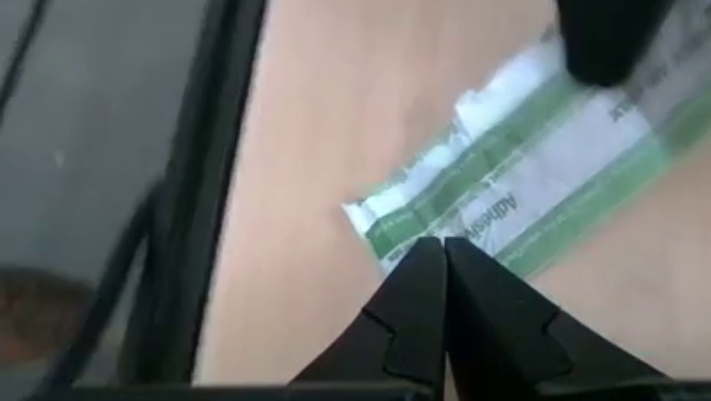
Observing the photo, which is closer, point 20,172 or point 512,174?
point 512,174

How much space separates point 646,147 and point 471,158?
2.9 cm

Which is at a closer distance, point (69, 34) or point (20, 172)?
point (20, 172)

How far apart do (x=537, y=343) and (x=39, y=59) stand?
70.26 inches

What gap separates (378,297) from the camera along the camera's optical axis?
8.0cm

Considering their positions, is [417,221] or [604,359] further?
[417,221]

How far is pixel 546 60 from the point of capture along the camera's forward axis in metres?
0.101

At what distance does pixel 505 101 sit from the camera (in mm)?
101

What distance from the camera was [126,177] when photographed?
1.297 meters

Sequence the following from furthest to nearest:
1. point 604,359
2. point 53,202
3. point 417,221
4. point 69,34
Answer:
point 69,34 > point 53,202 > point 417,221 > point 604,359

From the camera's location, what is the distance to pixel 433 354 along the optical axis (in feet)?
0.212

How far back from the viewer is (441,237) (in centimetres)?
10.8

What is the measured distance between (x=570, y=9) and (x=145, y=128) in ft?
4.401

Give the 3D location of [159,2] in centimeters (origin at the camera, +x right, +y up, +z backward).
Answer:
(-49.8, 50.5, -145.9)

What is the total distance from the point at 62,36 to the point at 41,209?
513 millimetres

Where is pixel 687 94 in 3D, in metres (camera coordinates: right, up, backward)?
(0.057, 0.018, -0.093)

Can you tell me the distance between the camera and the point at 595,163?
3.70 inches

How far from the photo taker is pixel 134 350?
0.121m

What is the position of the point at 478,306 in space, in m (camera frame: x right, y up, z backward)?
(0.017, -0.014, -0.077)

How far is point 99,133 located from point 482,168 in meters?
1.428

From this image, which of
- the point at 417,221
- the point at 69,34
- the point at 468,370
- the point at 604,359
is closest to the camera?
the point at 604,359

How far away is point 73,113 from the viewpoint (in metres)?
1.439

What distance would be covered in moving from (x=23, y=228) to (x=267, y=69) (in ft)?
4.724
